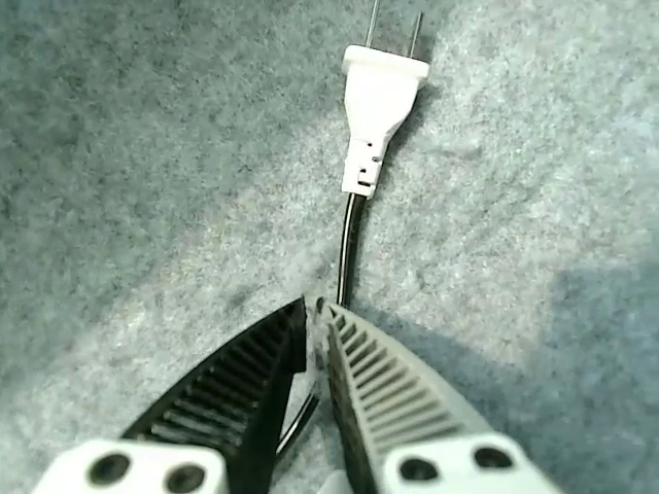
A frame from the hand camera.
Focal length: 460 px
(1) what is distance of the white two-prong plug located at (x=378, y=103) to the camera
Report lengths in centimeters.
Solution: Around 13.3 centimeters.
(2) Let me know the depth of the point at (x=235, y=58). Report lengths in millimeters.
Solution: The camera is 139 millimeters from the point at (x=235, y=58).
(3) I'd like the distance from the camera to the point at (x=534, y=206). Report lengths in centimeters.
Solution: It's roughly 13.5 centimeters from the lens.
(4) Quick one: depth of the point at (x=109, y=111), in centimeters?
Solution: Approximately 14.0 centimeters.
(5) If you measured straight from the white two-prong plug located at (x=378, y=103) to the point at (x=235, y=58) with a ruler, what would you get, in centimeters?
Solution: Best guess: 4.5 centimeters.
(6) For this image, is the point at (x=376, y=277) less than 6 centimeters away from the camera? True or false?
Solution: False
